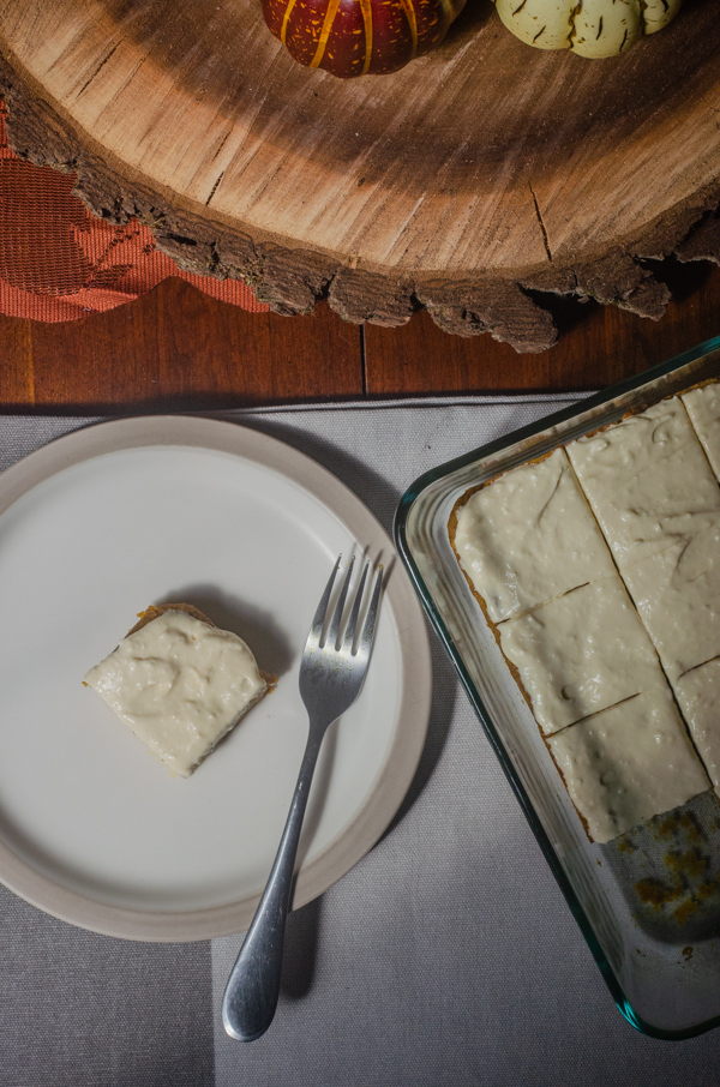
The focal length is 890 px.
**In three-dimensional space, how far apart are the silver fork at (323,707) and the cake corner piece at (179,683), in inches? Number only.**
2.2

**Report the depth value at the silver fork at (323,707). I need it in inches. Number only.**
13.8

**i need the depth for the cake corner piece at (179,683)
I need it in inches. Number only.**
13.4

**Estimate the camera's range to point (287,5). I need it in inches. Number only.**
11.4

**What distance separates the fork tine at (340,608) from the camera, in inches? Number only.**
13.9

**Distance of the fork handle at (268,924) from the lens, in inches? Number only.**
13.2

